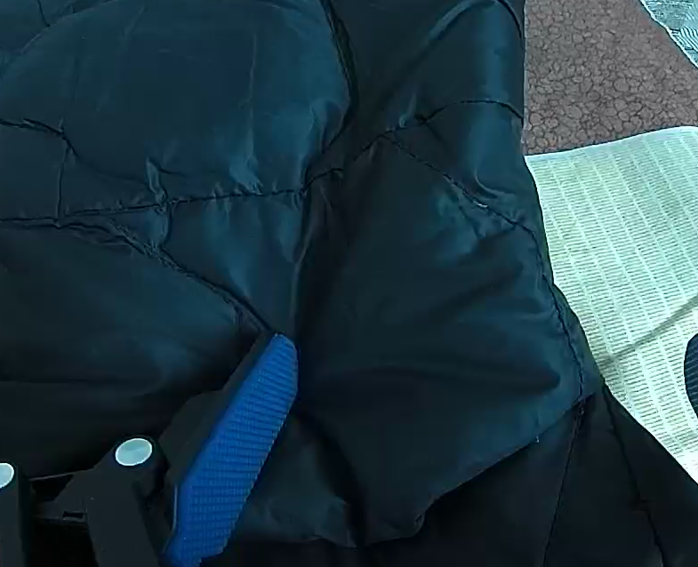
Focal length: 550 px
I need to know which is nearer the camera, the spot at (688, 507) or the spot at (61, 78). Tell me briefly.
The spot at (688, 507) is nearer the lens.

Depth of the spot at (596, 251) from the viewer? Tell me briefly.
About 13.3 cm.

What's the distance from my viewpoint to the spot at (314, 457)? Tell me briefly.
About 9.8 cm from the camera.

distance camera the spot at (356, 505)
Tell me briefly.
Approximately 9.3 cm.

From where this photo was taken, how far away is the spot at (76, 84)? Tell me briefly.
Depth: 13.1 cm.

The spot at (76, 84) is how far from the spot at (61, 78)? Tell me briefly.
Somewhere around 0.7 cm.

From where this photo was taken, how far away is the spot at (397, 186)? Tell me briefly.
11.2 cm, roughly.

